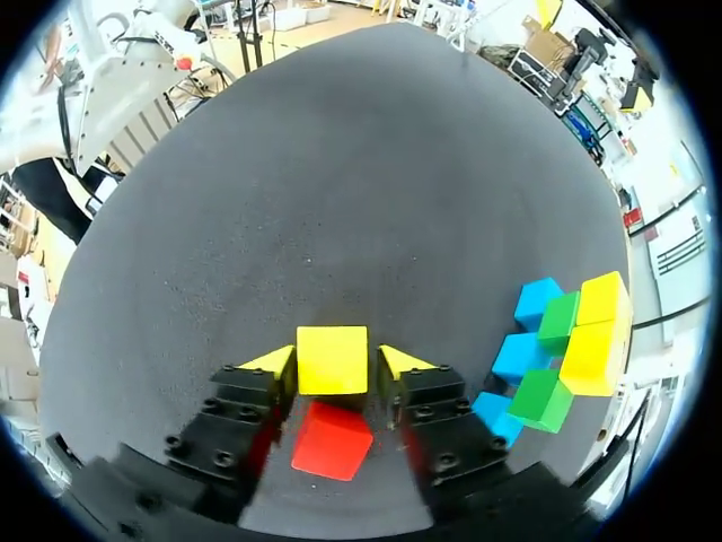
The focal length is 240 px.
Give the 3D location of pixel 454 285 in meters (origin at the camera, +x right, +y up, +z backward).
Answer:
(0.067, -0.013, -0.137)

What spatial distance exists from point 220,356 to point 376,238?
4.41 inches

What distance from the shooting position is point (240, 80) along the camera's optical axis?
0.175 meters

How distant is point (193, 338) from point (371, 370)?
10.2 centimetres

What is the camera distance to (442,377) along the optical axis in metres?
0.069

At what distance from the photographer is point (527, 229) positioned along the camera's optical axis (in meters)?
0.158

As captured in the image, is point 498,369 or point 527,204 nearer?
point 498,369

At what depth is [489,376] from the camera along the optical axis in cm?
12.2

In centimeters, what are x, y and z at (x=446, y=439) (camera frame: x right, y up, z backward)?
(2.7, -4.8, -4.7)

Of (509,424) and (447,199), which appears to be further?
(447,199)

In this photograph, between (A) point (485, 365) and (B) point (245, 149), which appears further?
(B) point (245, 149)

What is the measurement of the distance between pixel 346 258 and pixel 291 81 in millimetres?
186

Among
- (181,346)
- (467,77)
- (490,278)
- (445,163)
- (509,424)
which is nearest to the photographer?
(509,424)

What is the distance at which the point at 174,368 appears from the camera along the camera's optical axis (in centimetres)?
10.4

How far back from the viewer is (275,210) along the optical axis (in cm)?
13.8

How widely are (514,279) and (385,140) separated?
14.3 centimetres

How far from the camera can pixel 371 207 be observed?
14.5 cm

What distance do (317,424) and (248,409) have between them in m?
0.036

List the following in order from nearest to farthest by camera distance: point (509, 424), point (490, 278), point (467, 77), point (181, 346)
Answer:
point (509, 424), point (181, 346), point (490, 278), point (467, 77)

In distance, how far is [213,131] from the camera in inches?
5.98

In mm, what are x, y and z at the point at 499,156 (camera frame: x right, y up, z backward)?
(148, 104, -179)

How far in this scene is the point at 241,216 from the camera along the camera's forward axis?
0.134 meters

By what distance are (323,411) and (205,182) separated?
159mm
